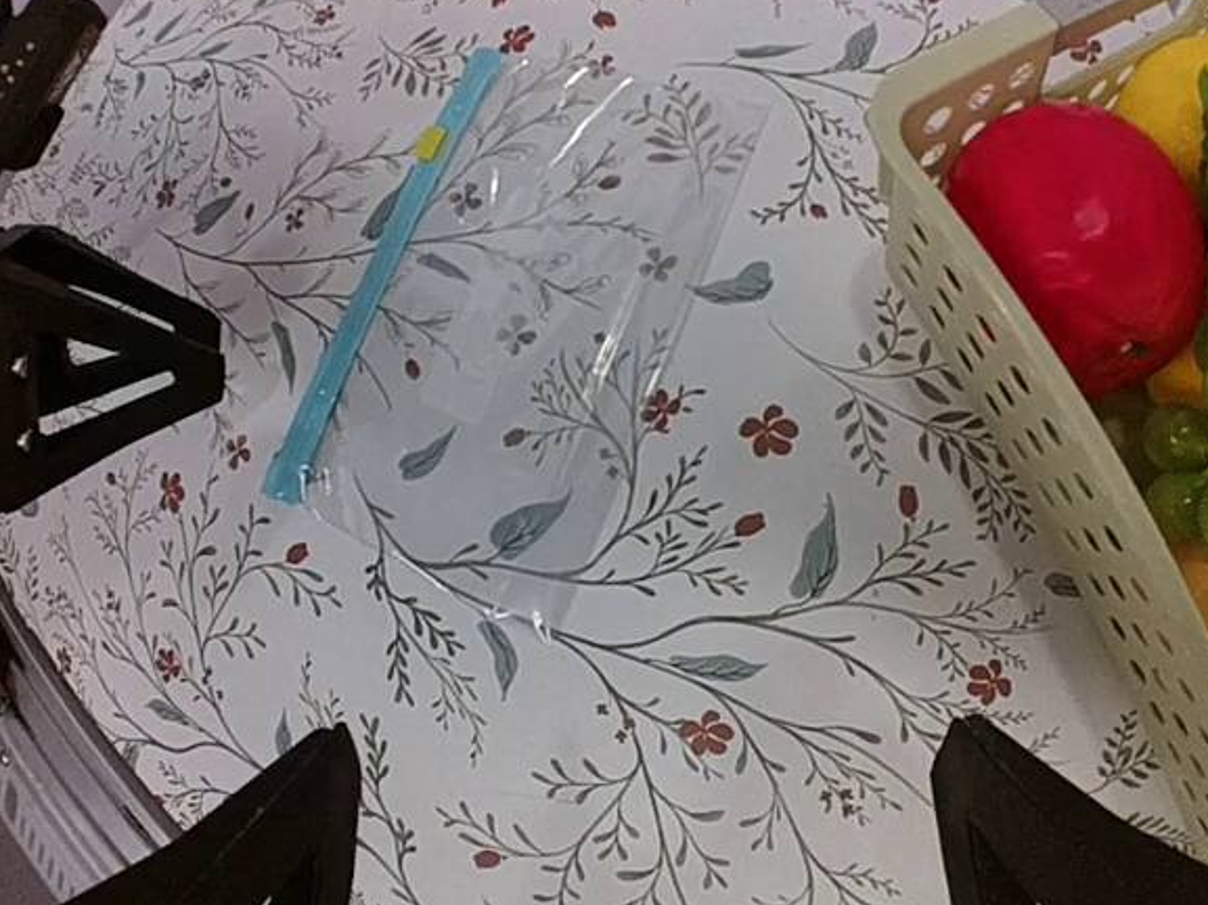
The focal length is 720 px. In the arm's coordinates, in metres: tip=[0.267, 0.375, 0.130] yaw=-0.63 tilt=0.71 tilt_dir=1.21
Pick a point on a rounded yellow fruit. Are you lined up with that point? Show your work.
Rounded yellow fruit: pixel (1162, 99)
Where the gripper would land if it went straight down: (735, 666)
Gap right in the picture ≈ 0.143 m
Gap up in the picture ≈ 0.148 m
Picture right, in the arm's axes = (cos(yaw), sin(yaw)) = (cos(-0.63), sin(-0.63)) = (0.808, -0.589)
Picture up, in the arm's axes = (-sin(yaw), cos(yaw)) = (0.589, 0.808)
Move = gap right × picture right + gap up × picture up = 0.143 × (0.808, -0.589) + 0.148 × (0.589, 0.808) = (0.203, 0.035) m
New position = tip + move = (0.267, 0.375) + (0.203, 0.035) = (0.470, 0.410) m
Distance to move = √(0.203² + 0.035²) = 0.206 m
Lined up (within 0.02 m)? 0.206 ≥ 0.02, so no
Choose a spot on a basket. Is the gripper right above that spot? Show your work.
Basket: pixel (1037, 420)
Where the gripper would land if it went straight down: (735, 666)
Gap right in the picture ≈ 0.082 m
Gap up in the picture ≈ 0.060 m
Picture right, in the arm's axes = (cos(yaw), sin(yaw)) = (cos(-0.63), sin(-0.63)) = (0.808, -0.589)
Picture up, in the arm's axes = (-sin(yaw), cos(yaw)) = (0.589, 0.808)
Move = gap right × picture right + gap up × picture up = 0.082 × (0.808, -0.589) + 0.060 × (0.589, 0.808) = (0.102, 0.000) m
New position = tip + move = (0.267, 0.375) + (0.102, 0.000) = (0.369, 0.375) m
Distance to move = √(0.102² + 0.000²) = 0.102 m
Lined up (within 0.02 m)? 0.102 ≥ 0.02, so no
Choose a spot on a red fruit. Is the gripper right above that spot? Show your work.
Red fruit: pixel (1079, 208)
Where the gripper would land if it went straight down: (735, 666)
Gap right in the picture ≈ 0.094 m
Gap up in the picture ≈ 0.103 m
Picture right, in the arm's axes = (cos(yaw), sin(yaw)) = (cos(-0.63), sin(-0.63)) = (0.808, -0.589)
Picture up, in the arm's axes = (-sin(yaw), cos(yaw)) = (0.589, 0.808)
Move = gap right × picture right + gap up × picture up = 0.094 × (0.808, -0.589) + 0.103 × (0.589, 0.808) = (0.137, 0.028) m
New position = tip + move = (0.267, 0.375) + (0.137, 0.028) = (0.404, 0.403) m
Distance to move = √(0.137² + 0.028²) = 0.140 m
Lined up (within 0.02 m)? 0.140 ≥ 0.02, so no
